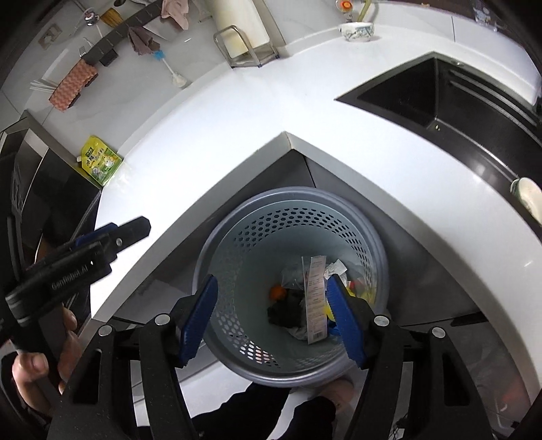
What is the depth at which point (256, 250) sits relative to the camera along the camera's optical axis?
1.266ft

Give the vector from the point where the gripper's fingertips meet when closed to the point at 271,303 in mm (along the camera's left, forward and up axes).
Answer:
(3, 321, -128)

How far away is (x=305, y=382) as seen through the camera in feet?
0.590

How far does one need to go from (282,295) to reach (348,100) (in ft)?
1.322

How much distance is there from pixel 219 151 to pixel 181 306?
270 millimetres

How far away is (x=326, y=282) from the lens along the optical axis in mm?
402

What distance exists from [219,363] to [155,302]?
776 mm

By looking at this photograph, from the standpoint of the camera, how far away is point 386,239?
0.809 feet

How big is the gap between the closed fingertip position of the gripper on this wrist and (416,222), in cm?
13.3

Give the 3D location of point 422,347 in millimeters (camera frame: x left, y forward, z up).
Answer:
(-61, 58, -47)

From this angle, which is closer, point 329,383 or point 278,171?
point 278,171

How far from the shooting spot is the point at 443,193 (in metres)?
0.140

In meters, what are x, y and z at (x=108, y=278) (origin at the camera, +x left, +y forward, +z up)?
(0.293, 0.282, -0.087)

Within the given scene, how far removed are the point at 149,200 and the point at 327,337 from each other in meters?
0.441

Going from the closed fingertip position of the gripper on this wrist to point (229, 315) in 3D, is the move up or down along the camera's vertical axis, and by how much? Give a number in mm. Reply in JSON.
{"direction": "down", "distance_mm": 101}

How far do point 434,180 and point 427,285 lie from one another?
0.475 feet

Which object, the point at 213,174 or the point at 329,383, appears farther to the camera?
the point at 329,383

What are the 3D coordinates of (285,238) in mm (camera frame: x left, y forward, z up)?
(-25, 386, -15)

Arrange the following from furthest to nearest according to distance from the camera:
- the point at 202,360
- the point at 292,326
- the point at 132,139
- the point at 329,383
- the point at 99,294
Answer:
the point at 202,360 → the point at 329,383 → the point at 132,139 → the point at 292,326 → the point at 99,294

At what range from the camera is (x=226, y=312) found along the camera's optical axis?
1.028 ft

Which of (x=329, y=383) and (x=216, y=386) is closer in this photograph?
(x=329, y=383)

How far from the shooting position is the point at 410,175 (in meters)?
0.162

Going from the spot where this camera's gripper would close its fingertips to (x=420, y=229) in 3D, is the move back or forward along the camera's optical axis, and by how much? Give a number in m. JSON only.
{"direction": "forward", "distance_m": 0.021}

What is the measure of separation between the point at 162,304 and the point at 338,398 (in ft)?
2.387

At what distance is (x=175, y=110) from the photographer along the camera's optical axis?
0.570 m

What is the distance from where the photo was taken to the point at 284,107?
0.966 ft

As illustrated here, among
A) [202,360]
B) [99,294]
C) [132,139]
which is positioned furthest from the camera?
[202,360]
